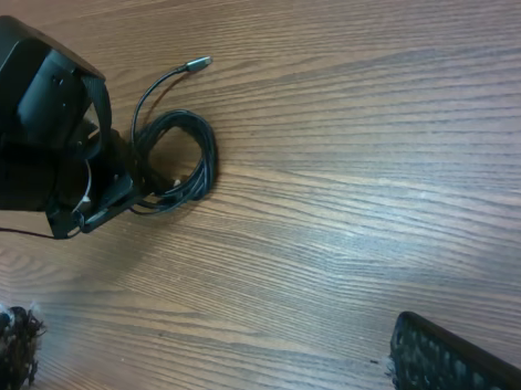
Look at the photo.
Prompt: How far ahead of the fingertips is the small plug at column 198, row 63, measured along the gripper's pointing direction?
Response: 15.0 in ahead.

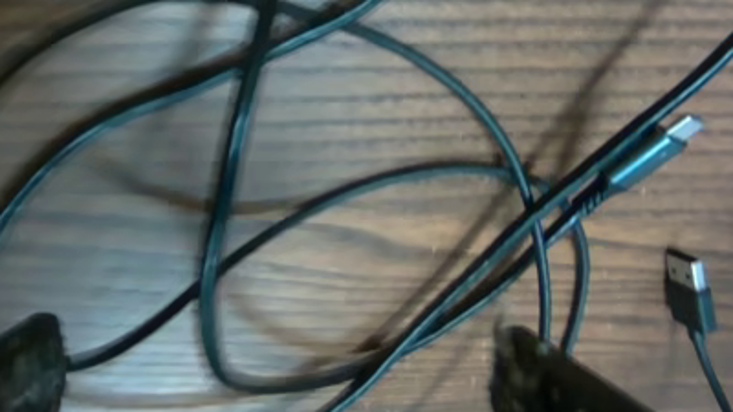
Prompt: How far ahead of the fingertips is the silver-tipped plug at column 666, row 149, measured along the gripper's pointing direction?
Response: 3.3 in ahead.

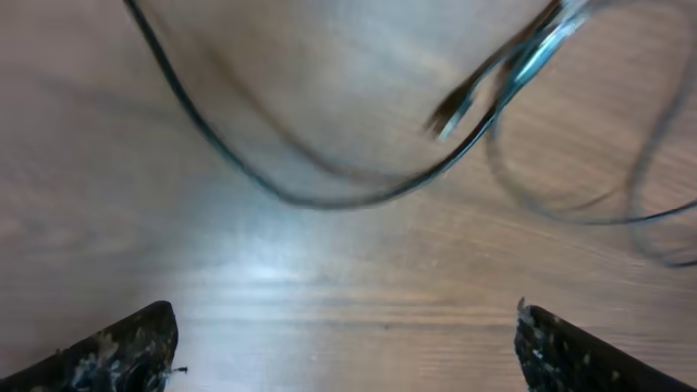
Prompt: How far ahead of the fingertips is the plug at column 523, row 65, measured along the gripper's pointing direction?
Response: 5.9 in ahead.

